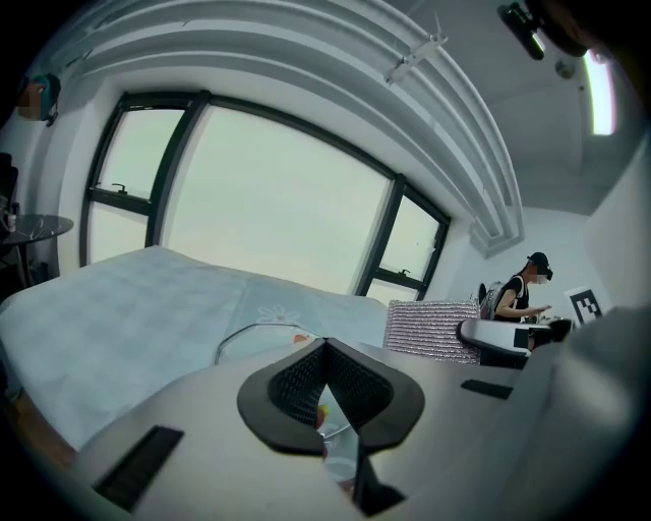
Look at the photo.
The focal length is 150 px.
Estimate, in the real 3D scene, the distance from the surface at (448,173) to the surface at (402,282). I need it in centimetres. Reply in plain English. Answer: Looks like 113.0 cm.
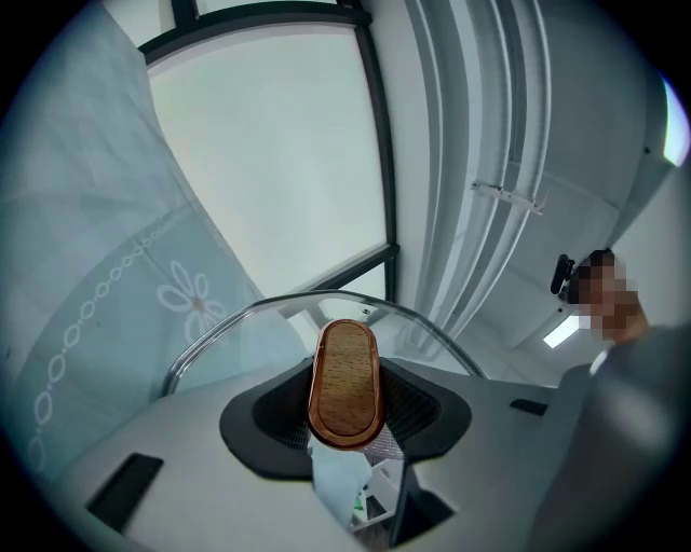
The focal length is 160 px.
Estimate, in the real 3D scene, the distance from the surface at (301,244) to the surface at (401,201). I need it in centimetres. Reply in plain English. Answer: Looks like 79.3 cm.
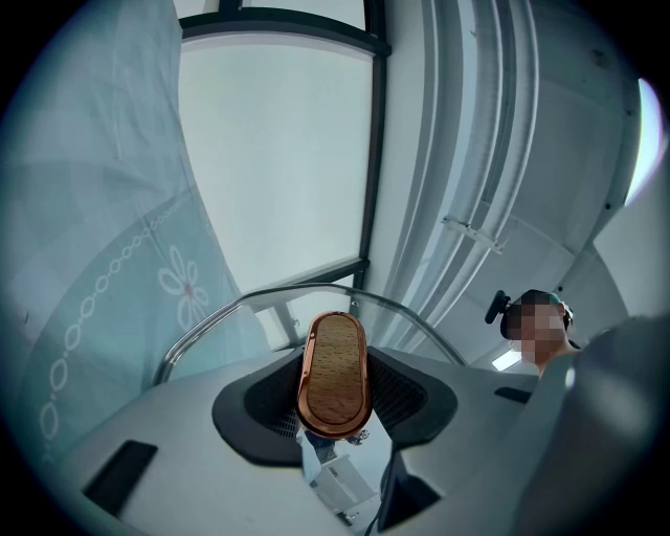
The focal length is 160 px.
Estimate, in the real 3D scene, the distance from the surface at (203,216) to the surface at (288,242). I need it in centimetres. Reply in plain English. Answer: Looks like 66.9 cm.
